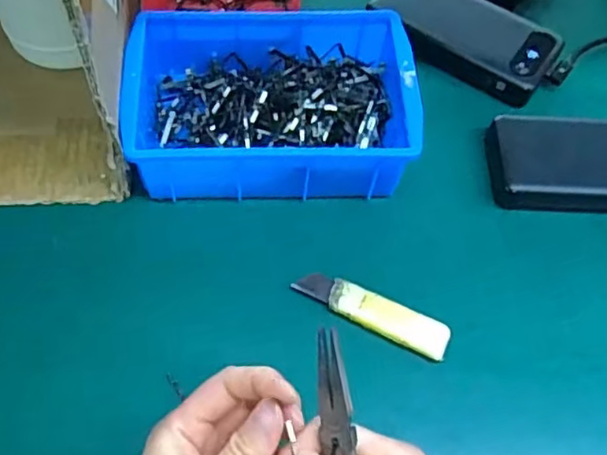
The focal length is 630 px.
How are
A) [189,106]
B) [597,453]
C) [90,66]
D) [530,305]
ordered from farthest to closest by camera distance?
[189,106] > [530,305] > [597,453] > [90,66]

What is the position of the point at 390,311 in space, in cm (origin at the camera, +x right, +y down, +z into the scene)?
(5.7, 5.6, 42.3)

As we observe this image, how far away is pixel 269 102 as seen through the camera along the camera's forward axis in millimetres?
475

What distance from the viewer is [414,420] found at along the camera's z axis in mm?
393

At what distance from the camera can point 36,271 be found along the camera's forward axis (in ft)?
1.432

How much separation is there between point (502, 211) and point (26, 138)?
365 millimetres

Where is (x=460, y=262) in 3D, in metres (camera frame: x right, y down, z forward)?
(0.113, 0.025, 0.461)

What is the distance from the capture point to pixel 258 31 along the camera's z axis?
49.5 cm

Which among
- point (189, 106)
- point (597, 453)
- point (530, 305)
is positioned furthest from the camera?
point (189, 106)

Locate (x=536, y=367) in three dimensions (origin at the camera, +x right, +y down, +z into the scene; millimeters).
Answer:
(152, 91, 419)

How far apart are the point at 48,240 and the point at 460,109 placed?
33.8 centimetres

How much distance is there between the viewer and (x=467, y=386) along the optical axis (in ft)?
1.348

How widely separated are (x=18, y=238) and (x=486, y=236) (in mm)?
337

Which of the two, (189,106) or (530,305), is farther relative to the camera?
(189,106)

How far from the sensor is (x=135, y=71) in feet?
1.471

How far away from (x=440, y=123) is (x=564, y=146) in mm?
98

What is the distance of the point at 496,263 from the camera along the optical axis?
45.9 centimetres

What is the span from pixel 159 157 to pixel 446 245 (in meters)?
0.215

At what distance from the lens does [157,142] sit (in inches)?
18.78

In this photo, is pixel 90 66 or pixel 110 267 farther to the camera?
pixel 110 267

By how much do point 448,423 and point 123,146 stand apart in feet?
0.889

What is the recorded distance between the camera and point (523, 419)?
405 mm

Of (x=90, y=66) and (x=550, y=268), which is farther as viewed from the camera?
(x=550, y=268)
